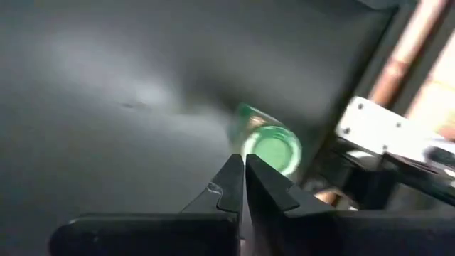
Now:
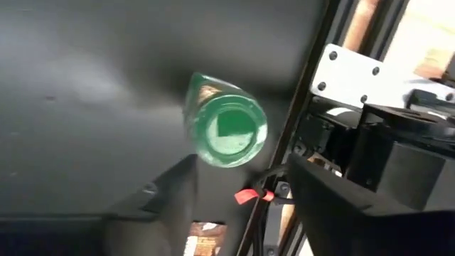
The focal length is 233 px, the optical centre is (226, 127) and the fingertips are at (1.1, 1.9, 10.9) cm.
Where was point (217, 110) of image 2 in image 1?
[265, 136]
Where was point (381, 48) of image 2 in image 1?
[406, 107]
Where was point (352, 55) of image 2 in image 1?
[378, 109]
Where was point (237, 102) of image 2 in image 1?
[280, 133]
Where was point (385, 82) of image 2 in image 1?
[407, 136]
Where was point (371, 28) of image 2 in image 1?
[398, 87]
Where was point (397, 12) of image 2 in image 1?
[422, 79]
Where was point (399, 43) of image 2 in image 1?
[424, 105]
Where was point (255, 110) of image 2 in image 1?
[294, 142]
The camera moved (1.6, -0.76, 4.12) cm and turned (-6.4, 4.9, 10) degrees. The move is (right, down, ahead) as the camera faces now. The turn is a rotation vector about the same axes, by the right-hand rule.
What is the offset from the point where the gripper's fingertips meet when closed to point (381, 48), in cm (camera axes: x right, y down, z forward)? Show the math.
Same point in image 1: (406, 107)
Lens distortion: small
Without the rotation = (406, 107) rotated by (6.4, -4.9, -10) degrees = (372, 54)
Disparity in x = 372 - 381 = -9 px, too small to triangulate
Depth by eye: about 23.6 cm
Right of the camera: about 16.0 cm
Down from the camera: about -8.1 cm
From the fingertips = (right, down, depth) - fingertips = (16.0, -8.1, 23.6) - (1.1, 1.9, 10.9) = (14.9, -10.0, 12.7) cm
Would closing now pinch that exact spot? no
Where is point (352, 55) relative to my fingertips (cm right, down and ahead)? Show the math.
Same point in image 1: (378, 109)
Lens distortion: small
Without the rotation = (378, 109) rotated by (6.4, -4.9, -10) degrees = (346, 60)
Disparity in x = 346 - 352 = -6 px, too small to triangulate
Depth by eye: about 22.7 cm
Right of the camera = (x - centre x) * depth / focal length = (352 - 226) * 22.7 / 233 = 12.3 cm
Down from the camera = (y - centre y) * depth / focal length = (55 - 127) * 22.7 / 233 = -7.0 cm
From the fingertips = (right, down, depth) - fingertips = (12.3, -7.0, 22.7) - (1.1, 1.9, 10.9) = (11.2, -8.9, 11.8) cm
Would closing now pinch that exact spot? no
